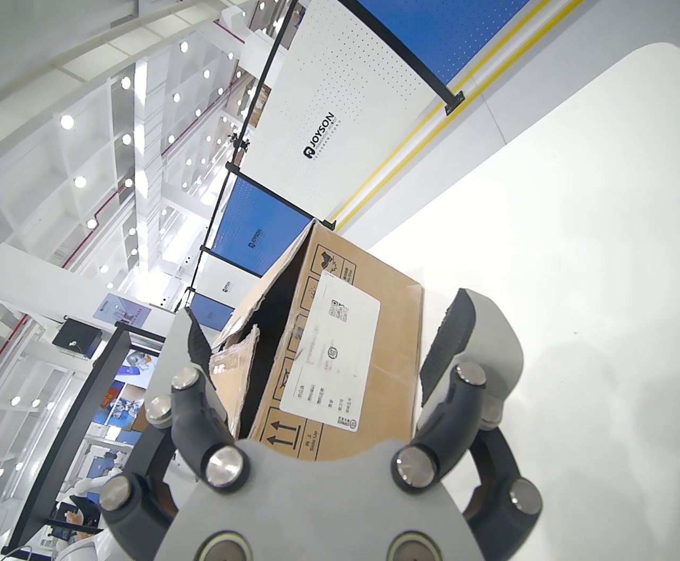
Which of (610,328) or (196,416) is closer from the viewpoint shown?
(196,416)

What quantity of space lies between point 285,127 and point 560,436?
199.0cm

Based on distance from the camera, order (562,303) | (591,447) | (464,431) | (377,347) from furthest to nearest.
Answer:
(377,347) → (562,303) → (591,447) → (464,431)

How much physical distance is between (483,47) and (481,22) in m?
0.147

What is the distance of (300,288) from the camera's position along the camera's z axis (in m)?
0.230

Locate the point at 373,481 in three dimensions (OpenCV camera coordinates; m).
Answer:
(0.008, 0.044, 0.055)

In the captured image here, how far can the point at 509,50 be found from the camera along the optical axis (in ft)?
4.475

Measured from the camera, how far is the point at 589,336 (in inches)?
6.40

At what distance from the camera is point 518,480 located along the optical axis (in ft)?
0.211

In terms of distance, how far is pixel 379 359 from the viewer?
0.250 m

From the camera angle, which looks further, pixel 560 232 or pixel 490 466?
pixel 560 232

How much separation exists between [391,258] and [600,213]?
0.849 ft

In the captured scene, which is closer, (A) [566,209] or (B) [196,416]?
(B) [196,416]

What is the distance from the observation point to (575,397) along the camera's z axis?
157 mm

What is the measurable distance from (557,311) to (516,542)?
0.187 meters

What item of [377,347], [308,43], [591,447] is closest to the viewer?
[591,447]

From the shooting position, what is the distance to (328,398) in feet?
0.696

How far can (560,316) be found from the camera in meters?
0.183

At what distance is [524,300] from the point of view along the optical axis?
0.693ft

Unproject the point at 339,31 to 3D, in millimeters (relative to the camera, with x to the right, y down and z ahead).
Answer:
(28, -1434, 1384)

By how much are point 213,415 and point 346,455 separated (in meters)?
0.174

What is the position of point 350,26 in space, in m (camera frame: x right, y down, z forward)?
(0.095, -1.450, 1.364)
